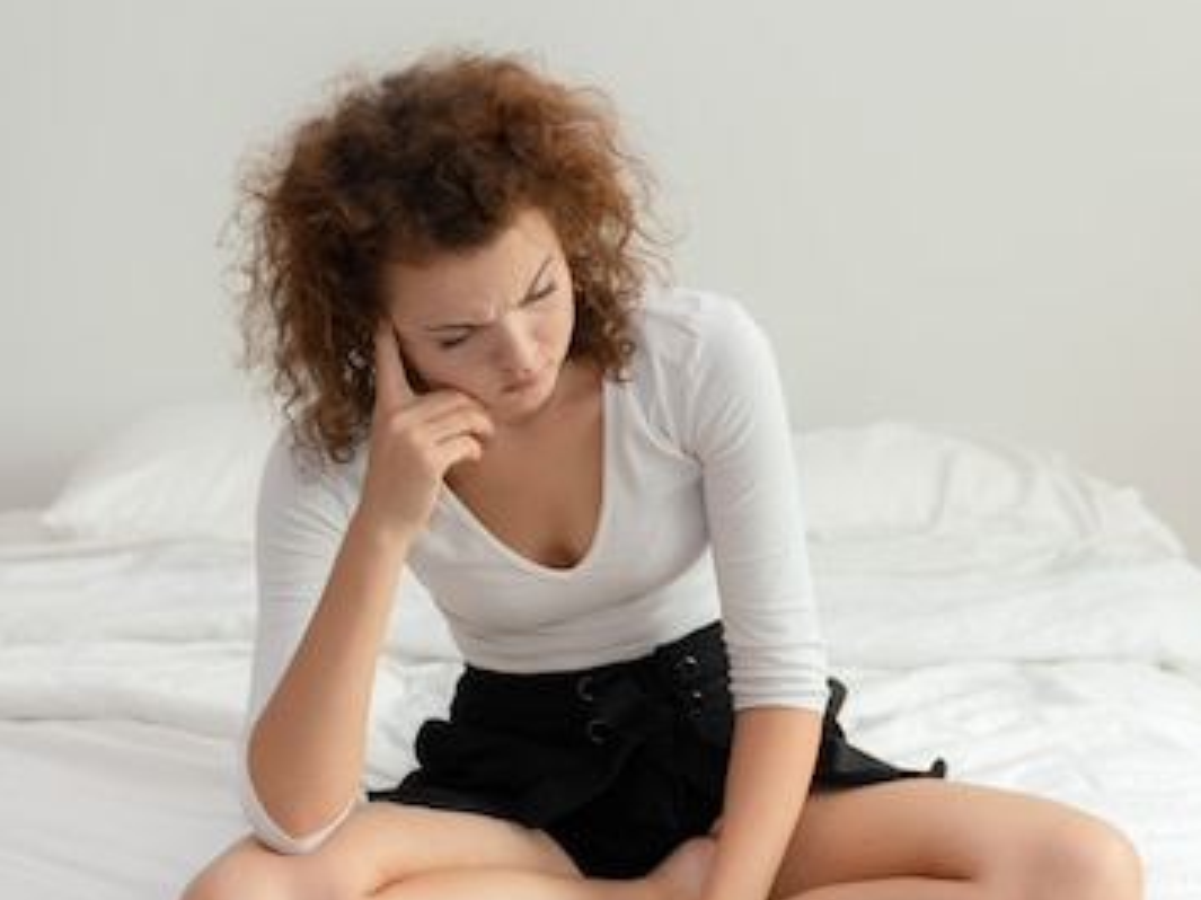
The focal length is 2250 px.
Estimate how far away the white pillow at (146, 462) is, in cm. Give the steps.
Endpoints: (41, 514), (256, 511)
Actual size ≈ 25.4 cm
Size in the image = √((256 - 41)² + (514 - 511)²) = 215 px
Depth = focal length × actual size / size in the image = 2250 × 25.4 / 215 = 265.8 cm
